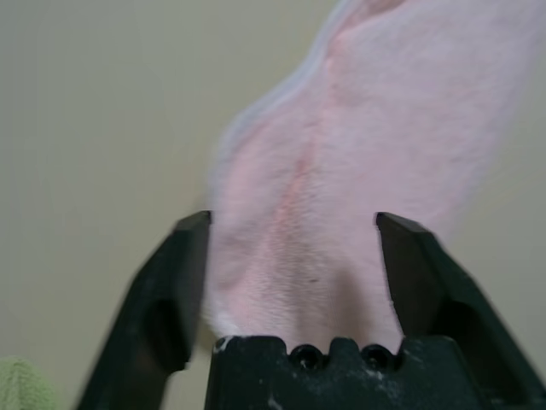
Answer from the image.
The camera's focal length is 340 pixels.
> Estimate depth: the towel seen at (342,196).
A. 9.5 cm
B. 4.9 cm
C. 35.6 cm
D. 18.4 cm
D
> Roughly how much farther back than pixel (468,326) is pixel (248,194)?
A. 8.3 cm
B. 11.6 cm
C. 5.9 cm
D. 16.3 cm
B
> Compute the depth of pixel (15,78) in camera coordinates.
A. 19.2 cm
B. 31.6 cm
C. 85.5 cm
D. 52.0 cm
B
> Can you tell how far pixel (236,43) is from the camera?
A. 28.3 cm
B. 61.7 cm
A
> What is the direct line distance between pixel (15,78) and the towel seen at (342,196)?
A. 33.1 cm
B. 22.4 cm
A
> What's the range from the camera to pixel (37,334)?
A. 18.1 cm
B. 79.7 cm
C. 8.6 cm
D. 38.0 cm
A
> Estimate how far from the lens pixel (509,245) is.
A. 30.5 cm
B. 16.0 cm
B
